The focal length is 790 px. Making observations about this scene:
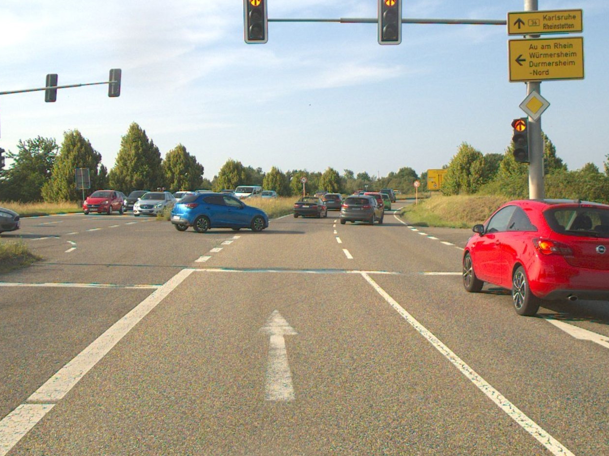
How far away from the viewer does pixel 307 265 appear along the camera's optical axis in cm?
1710

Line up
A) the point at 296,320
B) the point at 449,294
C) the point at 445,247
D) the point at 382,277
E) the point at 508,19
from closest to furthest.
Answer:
the point at 296,320
the point at 449,294
the point at 382,277
the point at 508,19
the point at 445,247

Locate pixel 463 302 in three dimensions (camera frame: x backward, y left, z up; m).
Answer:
(-11.79, -2.35, -1.05)

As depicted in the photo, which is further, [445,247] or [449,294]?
[445,247]

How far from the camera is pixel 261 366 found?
7106mm

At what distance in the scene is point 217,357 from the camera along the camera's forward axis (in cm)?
748

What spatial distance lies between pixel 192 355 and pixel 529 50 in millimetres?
16444

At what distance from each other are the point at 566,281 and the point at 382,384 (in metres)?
4.38

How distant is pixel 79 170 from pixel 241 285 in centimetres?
5490

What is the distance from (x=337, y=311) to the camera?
10508 mm

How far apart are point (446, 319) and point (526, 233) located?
5.47 feet

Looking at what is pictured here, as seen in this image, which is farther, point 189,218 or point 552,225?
point 189,218

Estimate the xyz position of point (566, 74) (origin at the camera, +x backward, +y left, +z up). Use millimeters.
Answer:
(-20852, -6896, 3857)

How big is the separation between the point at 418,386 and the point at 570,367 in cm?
177

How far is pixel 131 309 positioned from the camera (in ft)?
33.6

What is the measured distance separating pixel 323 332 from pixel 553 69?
14615 millimetres

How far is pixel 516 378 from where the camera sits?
6749mm

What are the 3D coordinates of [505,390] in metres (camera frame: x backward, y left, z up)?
(-6.26, -1.57, -1.21)

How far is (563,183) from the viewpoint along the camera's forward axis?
4288 centimetres

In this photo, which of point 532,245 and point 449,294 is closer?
point 532,245

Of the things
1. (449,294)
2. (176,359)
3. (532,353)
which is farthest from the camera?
(449,294)

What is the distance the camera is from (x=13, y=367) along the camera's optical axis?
271 inches

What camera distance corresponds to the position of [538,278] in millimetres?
10027
